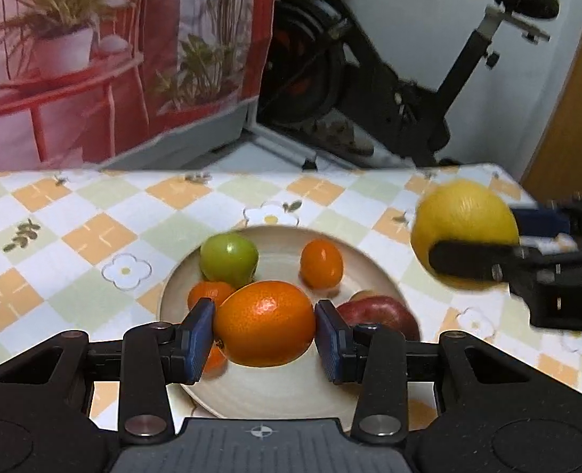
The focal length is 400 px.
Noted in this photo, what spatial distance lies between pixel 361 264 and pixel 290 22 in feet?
3.699

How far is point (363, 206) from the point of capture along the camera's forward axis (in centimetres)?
46.0

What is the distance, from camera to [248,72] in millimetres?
1209

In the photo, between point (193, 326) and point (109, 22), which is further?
point (109, 22)

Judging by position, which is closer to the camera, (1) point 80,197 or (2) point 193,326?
(2) point 193,326

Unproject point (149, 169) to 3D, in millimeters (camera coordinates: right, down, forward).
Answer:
(-400, -187, 1071)

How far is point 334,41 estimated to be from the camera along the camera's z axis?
1167mm

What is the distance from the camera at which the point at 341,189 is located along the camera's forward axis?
480 mm

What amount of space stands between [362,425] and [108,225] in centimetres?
35.9

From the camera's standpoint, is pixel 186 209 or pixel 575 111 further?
pixel 575 111

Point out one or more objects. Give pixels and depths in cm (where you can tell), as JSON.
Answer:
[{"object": "orange", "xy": [265, 323], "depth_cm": 13.3}, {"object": "red apple", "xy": [382, 315]}, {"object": "green fruit", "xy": [229, 259], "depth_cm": 30.6}, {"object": "tabletop", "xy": [4, 238], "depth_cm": 32.0}, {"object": "beige plate", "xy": [377, 275], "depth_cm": 34.5}]

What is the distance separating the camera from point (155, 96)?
940 mm

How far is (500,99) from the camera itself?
4.079 feet

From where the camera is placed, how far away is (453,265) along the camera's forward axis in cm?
17.8

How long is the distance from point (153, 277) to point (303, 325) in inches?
8.98

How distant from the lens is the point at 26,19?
1.742ft

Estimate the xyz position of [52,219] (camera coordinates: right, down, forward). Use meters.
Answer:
(-0.242, -0.015, 0.355)

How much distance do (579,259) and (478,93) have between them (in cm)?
139.5
